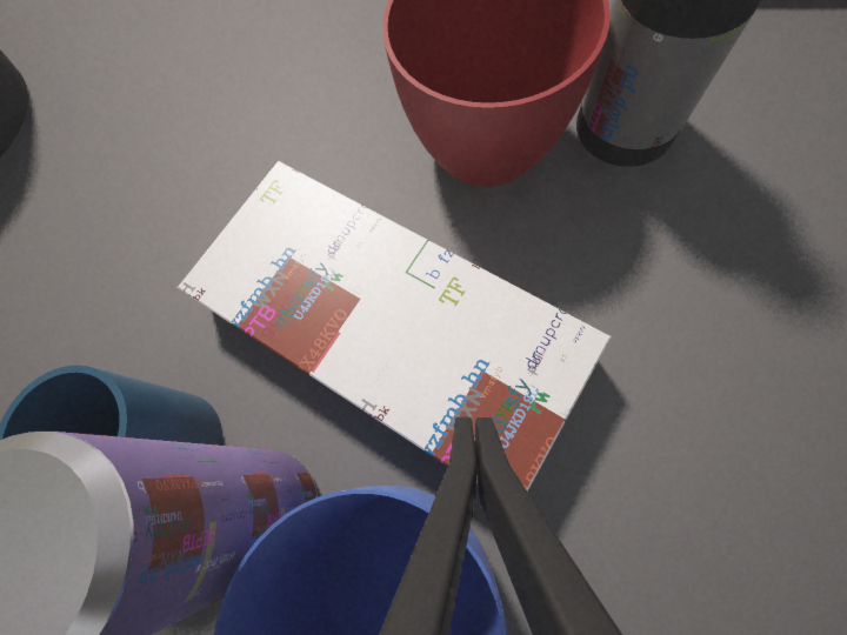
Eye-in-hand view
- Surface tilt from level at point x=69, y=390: 90°
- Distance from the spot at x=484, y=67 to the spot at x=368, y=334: 17.0 centimetres
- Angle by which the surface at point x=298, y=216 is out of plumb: 90°
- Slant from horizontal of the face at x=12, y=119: 79°
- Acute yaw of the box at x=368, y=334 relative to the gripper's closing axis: 31°
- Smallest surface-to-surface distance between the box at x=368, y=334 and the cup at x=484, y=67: 4.0 centimetres
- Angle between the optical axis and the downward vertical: 19°
